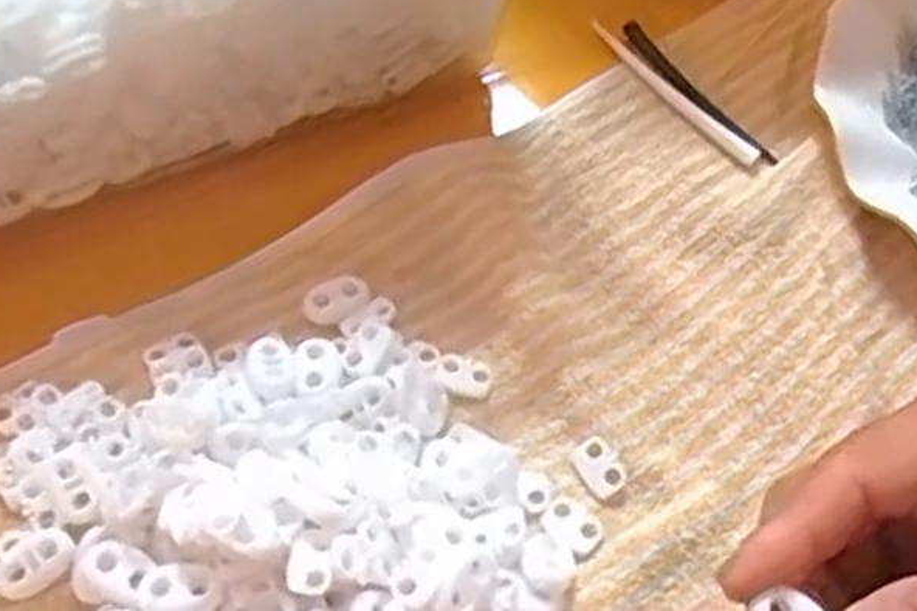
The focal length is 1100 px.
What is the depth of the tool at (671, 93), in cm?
43.2
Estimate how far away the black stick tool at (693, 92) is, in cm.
43.4
